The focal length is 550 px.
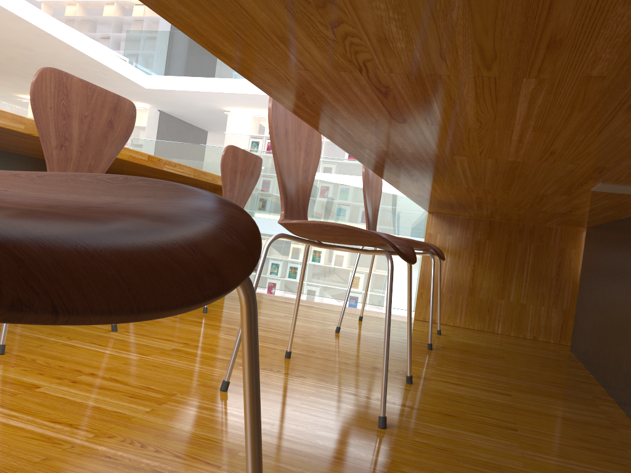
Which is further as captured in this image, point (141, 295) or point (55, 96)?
point (55, 96)

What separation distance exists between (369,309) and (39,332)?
7733mm

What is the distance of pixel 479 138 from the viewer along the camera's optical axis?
861 mm

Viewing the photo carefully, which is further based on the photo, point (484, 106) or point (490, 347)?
point (490, 347)

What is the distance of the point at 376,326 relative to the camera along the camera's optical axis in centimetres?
244

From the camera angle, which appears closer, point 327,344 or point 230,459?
point 230,459

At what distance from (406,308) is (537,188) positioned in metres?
1.61

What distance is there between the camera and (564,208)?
1.74m

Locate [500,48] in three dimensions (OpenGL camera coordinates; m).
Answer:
(0.16, 0.16, -0.48)

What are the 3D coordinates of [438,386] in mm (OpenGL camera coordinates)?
(340, -415, -1511)

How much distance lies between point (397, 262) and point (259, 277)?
1746 millimetres

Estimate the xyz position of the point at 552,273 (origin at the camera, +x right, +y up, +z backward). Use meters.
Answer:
(1.14, -0.18, -2.63)

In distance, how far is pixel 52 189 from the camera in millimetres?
445

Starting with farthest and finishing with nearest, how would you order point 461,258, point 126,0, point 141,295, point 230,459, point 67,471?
1. point 126,0
2. point 461,258
3. point 230,459
4. point 67,471
5. point 141,295

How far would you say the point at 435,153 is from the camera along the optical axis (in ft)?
3.41

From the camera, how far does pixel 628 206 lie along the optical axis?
1.47 m

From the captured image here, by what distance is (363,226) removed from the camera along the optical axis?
2949 mm

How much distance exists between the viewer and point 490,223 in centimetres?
272

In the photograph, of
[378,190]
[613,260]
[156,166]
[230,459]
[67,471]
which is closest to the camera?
[67,471]

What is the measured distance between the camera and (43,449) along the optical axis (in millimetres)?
820

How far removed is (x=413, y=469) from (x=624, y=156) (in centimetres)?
61

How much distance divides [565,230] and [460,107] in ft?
7.17

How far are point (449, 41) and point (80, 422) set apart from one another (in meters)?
0.85
